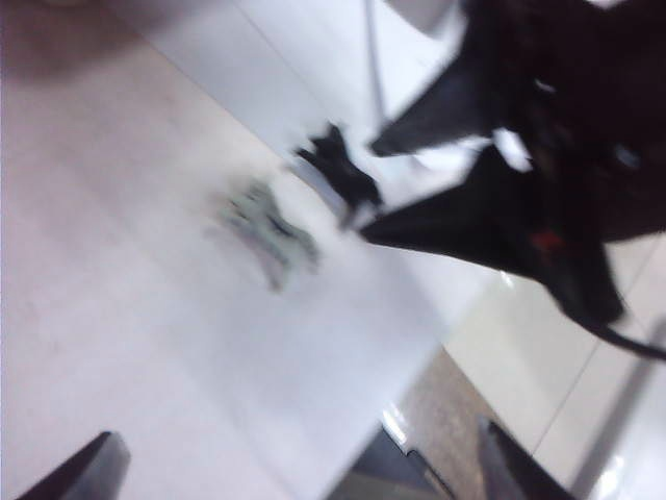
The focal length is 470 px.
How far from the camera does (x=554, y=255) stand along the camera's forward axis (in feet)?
0.52

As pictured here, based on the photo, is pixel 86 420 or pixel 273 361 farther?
pixel 273 361

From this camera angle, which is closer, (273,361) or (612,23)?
(612,23)

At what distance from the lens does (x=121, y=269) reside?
21.5 centimetres

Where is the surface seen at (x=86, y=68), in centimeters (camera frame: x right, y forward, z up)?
(-12.1, 22.6, 8.7)

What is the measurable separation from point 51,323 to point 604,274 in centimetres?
21.1

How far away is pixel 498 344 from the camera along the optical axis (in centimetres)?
120.9

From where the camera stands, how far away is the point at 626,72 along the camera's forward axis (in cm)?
14.3

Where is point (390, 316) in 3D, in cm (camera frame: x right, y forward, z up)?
(2.8, 26.9, -3.7)

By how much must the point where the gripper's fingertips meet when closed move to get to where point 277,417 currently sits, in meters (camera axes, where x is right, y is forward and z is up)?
(-0.022, 0.136, -0.043)

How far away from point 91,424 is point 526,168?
19.7 centimetres

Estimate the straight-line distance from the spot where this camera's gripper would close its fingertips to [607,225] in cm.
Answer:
11.5

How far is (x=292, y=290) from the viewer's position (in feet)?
0.81

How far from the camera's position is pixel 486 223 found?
0.18 meters

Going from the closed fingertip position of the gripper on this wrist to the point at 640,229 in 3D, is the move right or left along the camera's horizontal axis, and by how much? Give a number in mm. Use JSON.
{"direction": "right", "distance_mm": 99}

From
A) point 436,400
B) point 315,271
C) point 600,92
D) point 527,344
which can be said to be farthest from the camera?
point 527,344

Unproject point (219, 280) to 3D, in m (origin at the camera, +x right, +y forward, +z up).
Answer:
(-0.060, 0.232, -0.014)

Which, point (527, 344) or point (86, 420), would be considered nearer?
point (86, 420)

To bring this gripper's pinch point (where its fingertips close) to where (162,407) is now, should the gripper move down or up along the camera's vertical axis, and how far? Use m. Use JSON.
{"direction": "down", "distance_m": 0.031}

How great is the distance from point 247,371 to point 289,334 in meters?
0.03

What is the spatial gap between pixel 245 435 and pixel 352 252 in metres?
0.11

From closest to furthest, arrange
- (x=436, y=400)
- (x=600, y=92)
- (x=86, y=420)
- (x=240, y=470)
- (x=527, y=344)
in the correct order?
1. (x=600, y=92)
2. (x=86, y=420)
3. (x=240, y=470)
4. (x=436, y=400)
5. (x=527, y=344)

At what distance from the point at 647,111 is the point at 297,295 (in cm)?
16.9

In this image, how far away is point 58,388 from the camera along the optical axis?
7.70 inches

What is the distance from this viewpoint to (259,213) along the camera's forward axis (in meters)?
0.25

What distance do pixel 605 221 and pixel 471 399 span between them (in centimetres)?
108.3

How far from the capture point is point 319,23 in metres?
0.29
